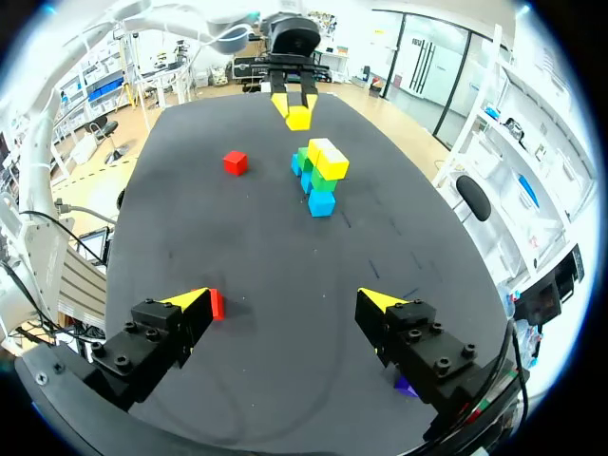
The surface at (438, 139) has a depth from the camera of 103.9 inches.
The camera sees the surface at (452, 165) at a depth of 45.0 inches.
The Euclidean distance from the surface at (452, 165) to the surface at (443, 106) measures 115.7 inches.
